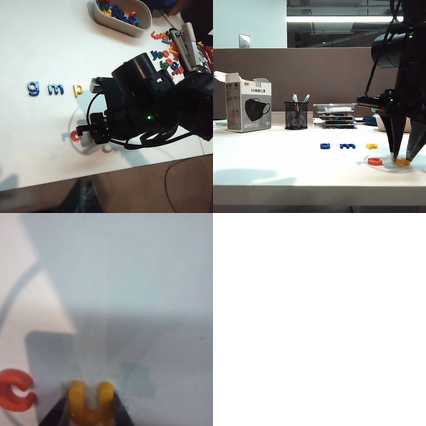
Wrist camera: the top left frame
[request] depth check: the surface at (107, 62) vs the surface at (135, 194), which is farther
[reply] The surface at (135, 194)
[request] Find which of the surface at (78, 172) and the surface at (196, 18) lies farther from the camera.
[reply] The surface at (196, 18)
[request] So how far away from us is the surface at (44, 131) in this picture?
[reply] Approx. 41.7 centimetres
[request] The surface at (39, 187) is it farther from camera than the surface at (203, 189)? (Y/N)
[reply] N
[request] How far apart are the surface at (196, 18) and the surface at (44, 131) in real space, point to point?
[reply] Approx. 69.0 centimetres
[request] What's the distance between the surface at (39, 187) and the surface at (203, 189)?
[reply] Approx. 114.1 centimetres
